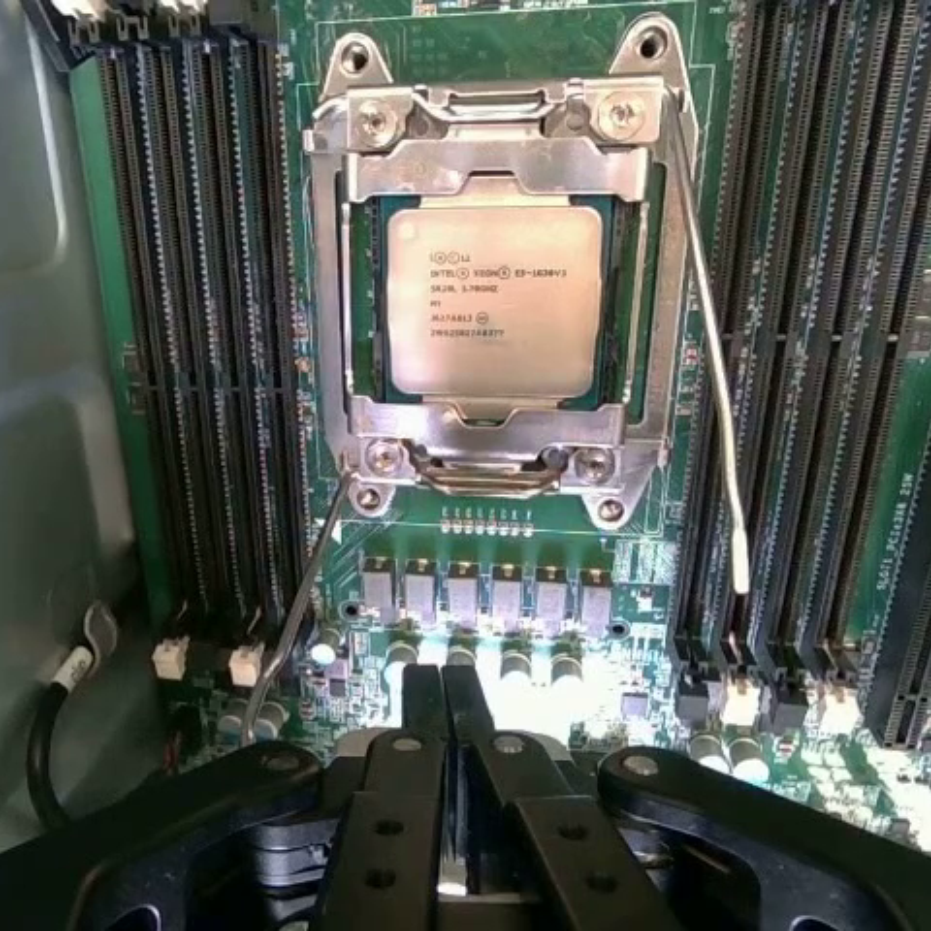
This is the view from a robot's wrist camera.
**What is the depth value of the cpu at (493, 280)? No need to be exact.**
Approximately 15 cm

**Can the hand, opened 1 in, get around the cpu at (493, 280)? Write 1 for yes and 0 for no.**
0

